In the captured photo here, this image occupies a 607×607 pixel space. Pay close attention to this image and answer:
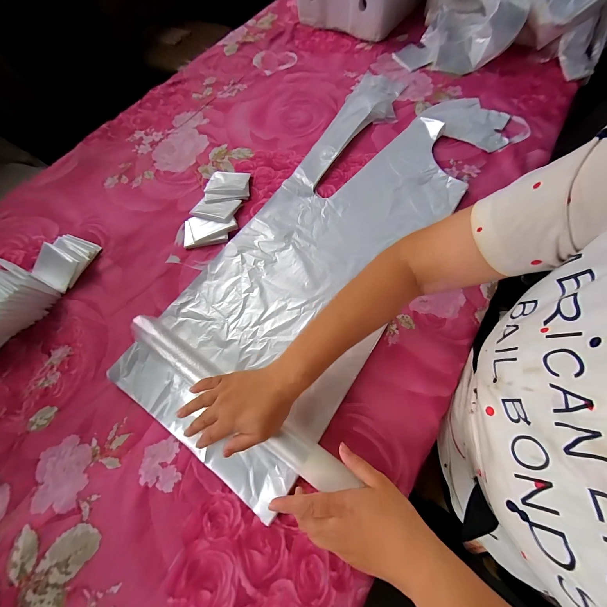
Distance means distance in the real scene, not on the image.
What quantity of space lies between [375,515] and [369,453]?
0.303ft

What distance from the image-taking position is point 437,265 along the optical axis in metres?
0.263

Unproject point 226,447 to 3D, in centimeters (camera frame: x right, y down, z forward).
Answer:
(-8.8, 16.4, 29.1)

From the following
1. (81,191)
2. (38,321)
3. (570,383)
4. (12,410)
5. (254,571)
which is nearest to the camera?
(570,383)

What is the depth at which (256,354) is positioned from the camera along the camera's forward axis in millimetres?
381

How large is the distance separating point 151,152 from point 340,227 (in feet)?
1.569

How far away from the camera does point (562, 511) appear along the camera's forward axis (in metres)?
0.165

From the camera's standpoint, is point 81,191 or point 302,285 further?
point 81,191

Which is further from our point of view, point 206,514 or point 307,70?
point 307,70

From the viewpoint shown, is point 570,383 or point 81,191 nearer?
point 570,383

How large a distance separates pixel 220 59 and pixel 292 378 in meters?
0.903

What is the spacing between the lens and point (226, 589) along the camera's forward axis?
0.284 meters

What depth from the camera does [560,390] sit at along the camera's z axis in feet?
0.616

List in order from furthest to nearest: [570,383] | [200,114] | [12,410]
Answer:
[200,114], [12,410], [570,383]

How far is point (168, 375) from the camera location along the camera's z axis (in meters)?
0.366

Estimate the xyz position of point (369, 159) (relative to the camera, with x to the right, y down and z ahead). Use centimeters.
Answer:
(13.9, -30.4, 53.8)

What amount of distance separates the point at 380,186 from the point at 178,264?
0.407 m

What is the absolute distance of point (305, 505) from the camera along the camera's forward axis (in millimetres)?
249

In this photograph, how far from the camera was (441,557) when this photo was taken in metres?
0.214

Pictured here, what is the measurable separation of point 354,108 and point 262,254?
1.407 feet

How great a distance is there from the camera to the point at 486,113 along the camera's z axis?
567 mm

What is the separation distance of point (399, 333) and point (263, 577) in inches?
13.30

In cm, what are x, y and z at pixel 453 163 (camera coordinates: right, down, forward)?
(30.4, -28.3, 51.5)
